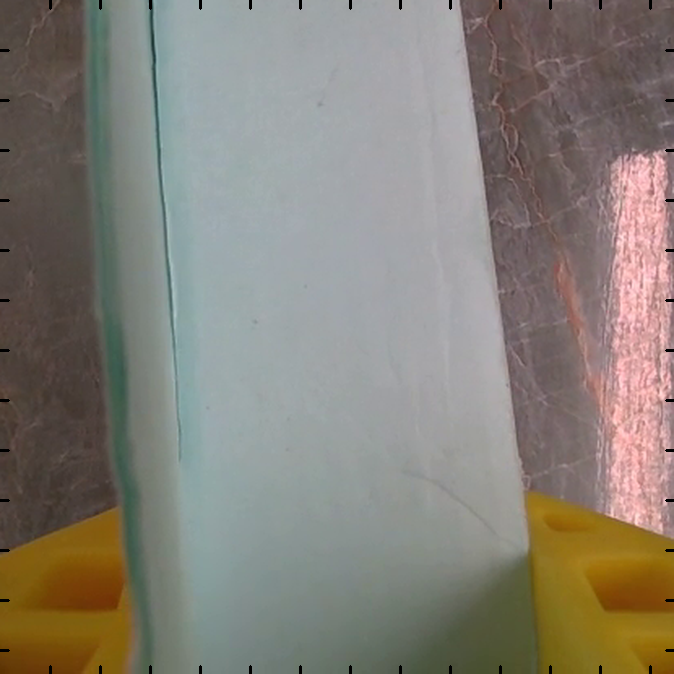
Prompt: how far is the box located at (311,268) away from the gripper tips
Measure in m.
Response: about 0.045 m

